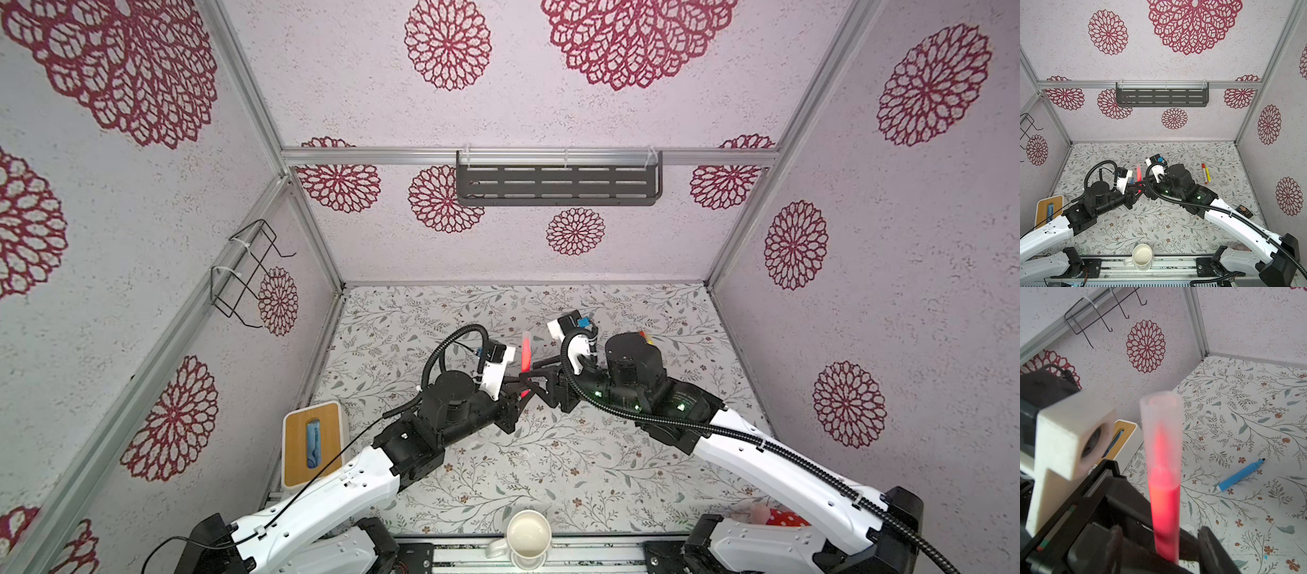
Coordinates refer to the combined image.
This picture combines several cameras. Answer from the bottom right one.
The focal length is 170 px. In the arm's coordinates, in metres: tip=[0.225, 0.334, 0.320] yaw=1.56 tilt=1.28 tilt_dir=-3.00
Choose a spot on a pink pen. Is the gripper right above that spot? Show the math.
Pink pen: at (1165, 509)
Going straight down, the gripper lands at: (1160, 537)
Gap right in the picture ≈ 0.012 m
Gap up in the picture ≈ 0.004 m
Picture right, in the arm's axes = (cos(yaw), sin(yaw)) = (cos(1.56), sin(1.56)) = (0.011, 1.000)
Picture up, in the arm's axes = (-sin(yaw), cos(yaw)) = (-1.000, 0.011)
Move = gap right × picture right + gap up × picture up = 0.012 × (0.011, 1.000) + 0.004 × (-1.000, 0.011) = (-0.004, 0.012) m
New position = tip + move = (0.225, 0.334) + (-0.004, 0.012) = (0.221, 0.346) m
Distance to move = √((-0.004)² + 0.012²) = 0.013 m
Lined up (within 0.02 m)? 0.013 < 0.02, so yes
